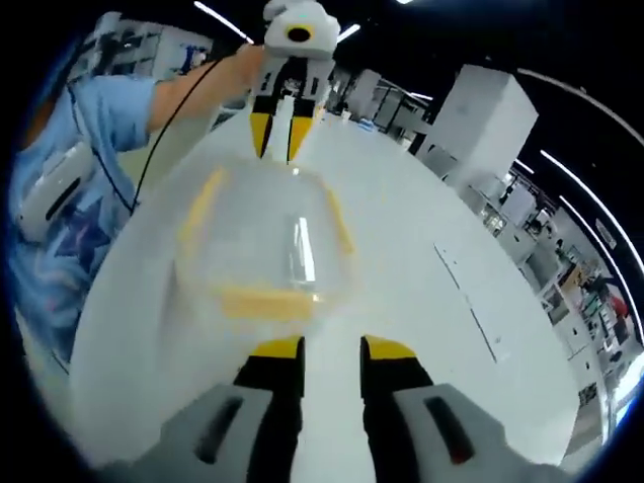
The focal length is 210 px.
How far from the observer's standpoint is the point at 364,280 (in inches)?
11.09

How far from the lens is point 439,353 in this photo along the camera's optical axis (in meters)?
0.22

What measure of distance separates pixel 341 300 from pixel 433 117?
3.94 meters

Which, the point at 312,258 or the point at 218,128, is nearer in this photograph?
the point at 312,258

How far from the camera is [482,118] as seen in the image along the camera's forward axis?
6.218 feet

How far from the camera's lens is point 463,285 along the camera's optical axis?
36.1 cm

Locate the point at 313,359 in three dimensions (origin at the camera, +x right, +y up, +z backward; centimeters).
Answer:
(-0.9, -11.2, -17.9)

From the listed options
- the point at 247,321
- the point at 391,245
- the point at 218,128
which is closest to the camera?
the point at 247,321

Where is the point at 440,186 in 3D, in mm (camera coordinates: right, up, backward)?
(635, 298, -991)

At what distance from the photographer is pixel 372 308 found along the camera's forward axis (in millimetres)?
250

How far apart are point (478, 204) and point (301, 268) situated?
3470 mm

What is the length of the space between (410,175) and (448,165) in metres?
0.99

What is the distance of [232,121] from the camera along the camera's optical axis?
0.66m

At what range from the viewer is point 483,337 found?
0.27 m

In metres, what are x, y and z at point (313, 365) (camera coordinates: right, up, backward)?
(-0.009, -0.115, -0.175)

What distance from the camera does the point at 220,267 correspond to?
220mm

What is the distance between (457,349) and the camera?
23.2 cm

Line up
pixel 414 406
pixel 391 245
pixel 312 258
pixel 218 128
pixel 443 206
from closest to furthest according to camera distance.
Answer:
pixel 414 406
pixel 312 258
pixel 391 245
pixel 218 128
pixel 443 206

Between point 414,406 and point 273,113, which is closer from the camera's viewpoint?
point 414,406

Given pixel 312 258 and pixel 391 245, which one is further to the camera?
pixel 391 245

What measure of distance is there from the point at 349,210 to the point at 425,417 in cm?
39.2

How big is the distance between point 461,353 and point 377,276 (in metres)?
0.18

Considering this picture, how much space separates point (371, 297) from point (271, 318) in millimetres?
131
